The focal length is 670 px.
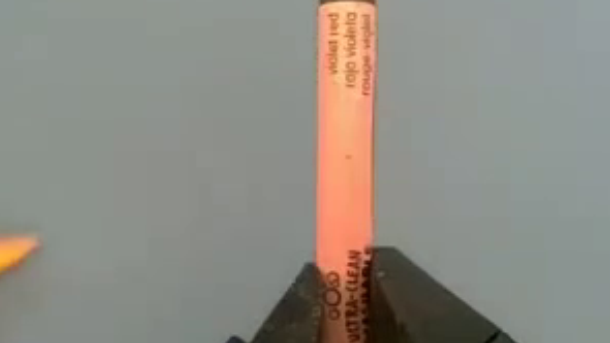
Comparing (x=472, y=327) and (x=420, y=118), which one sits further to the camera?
(x=420, y=118)

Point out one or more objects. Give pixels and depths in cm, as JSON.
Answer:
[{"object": "red paper-wrapped crayon", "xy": [344, 160], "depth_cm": 9.7}]

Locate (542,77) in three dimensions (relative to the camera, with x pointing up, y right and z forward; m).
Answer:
(0.022, 0.055, 0.160)

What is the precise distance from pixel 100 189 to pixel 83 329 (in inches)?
1.16

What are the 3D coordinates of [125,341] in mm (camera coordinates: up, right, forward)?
(-35, -38, 137)

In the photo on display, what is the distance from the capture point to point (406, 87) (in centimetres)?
15.4

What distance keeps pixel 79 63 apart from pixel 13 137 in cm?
2.1

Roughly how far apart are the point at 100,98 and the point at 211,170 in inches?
1.13

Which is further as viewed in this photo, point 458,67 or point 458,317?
point 458,67

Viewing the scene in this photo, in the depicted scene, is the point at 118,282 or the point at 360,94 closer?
the point at 360,94

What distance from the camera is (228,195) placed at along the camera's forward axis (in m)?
0.144

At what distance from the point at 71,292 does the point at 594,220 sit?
11.7cm

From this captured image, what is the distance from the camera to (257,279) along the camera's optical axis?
0.468 ft

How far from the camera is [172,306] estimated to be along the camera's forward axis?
0.139 m

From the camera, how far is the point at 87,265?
5.40 inches

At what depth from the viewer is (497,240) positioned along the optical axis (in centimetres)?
15.3

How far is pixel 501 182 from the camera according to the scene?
0.155 metres

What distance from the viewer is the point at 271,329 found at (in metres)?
0.075
